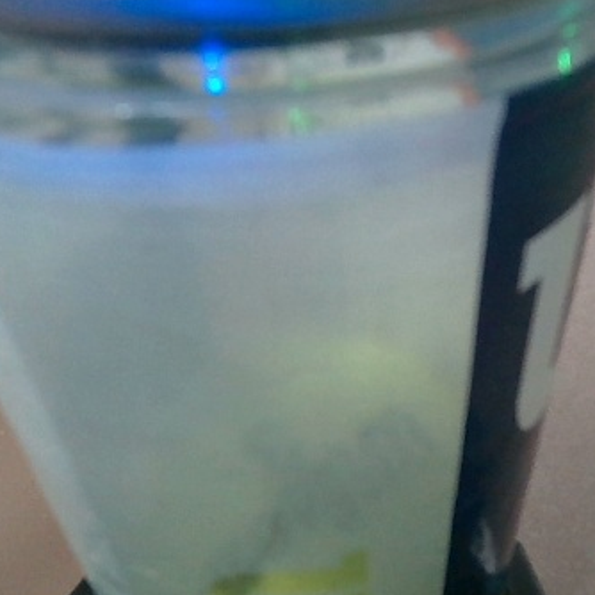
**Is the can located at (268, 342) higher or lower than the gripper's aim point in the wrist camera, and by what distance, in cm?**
7.0 centimeters up

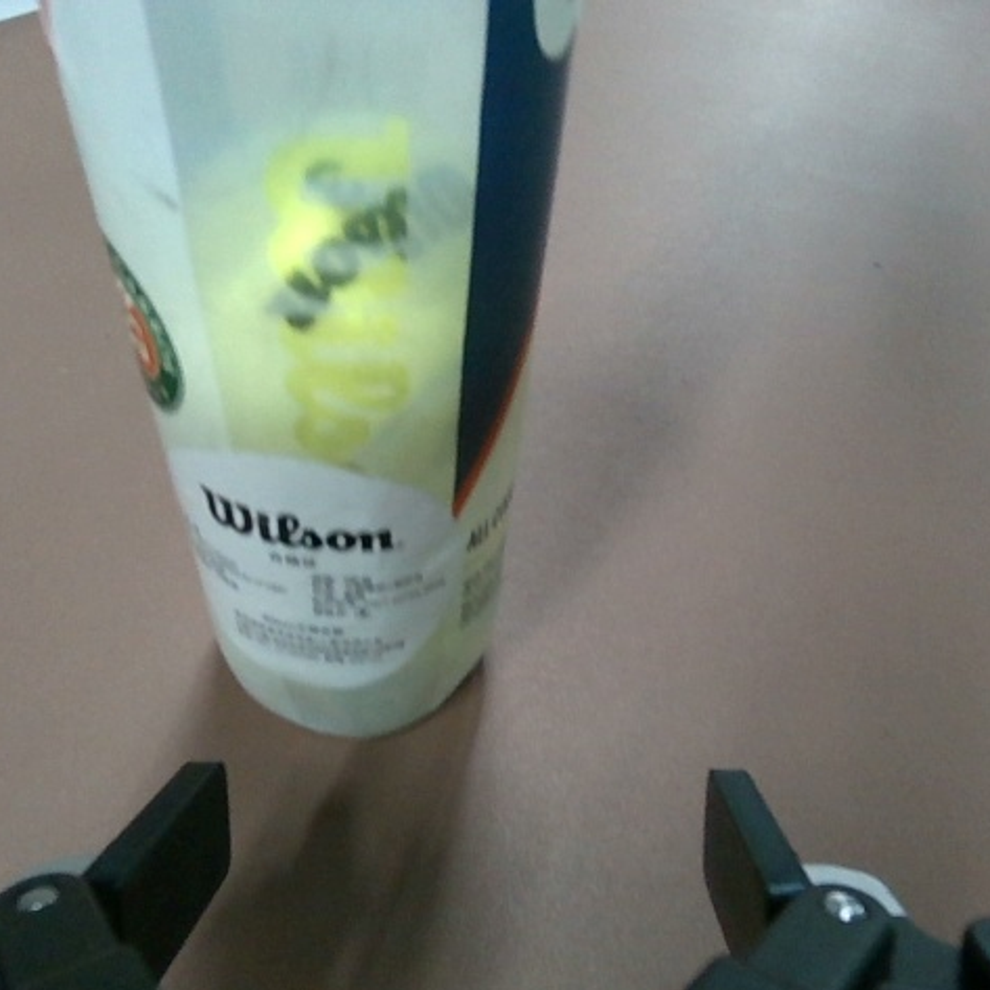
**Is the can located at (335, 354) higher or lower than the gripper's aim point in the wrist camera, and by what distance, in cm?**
8.9 centimeters up

